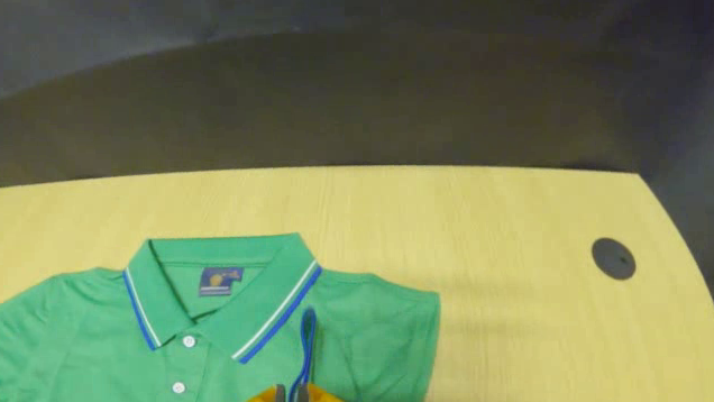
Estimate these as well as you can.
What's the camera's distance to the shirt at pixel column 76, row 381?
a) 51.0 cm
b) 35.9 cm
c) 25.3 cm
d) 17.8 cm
d

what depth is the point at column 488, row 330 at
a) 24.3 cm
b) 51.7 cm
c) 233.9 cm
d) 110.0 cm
a

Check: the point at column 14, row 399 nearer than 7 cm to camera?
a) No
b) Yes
a

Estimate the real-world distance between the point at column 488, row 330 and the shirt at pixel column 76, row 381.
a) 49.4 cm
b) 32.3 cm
b

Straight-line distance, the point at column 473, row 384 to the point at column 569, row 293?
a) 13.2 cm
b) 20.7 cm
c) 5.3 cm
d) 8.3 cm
a

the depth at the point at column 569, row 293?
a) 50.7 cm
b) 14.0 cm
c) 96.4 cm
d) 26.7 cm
d

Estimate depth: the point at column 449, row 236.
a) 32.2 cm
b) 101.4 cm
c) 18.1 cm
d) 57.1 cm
a

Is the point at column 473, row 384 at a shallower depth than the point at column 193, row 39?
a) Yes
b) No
a

